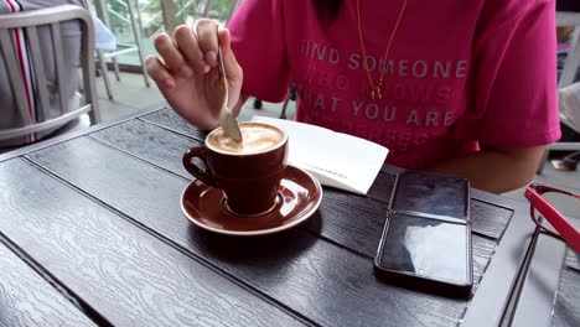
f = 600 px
In this image, the depth of the black smartphone is roughly 571 mm.
Given the metal spoon and the spot at pixel [143, 273], the farther one from the lens is the metal spoon.
The brown saucer has a depth from the camera of 586 mm.
As far as I can tell, the brown coffee cup is 566 mm from the camera.
Straight-line distance, the brown saucer at [262, 224] to the metal spoon at [226, 112]: 141 mm.
From the camera's viewpoint, the closer of the spot at pixel [197, 36] and the spot at pixel [301, 226] is the spot at pixel [301, 226].
